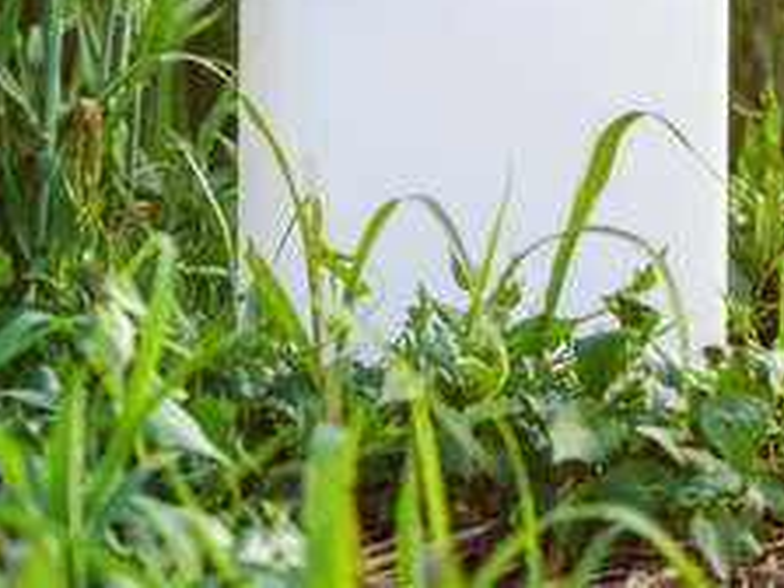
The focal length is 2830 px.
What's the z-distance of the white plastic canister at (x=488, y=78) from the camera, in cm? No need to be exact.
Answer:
Its depth is about 125 centimeters.
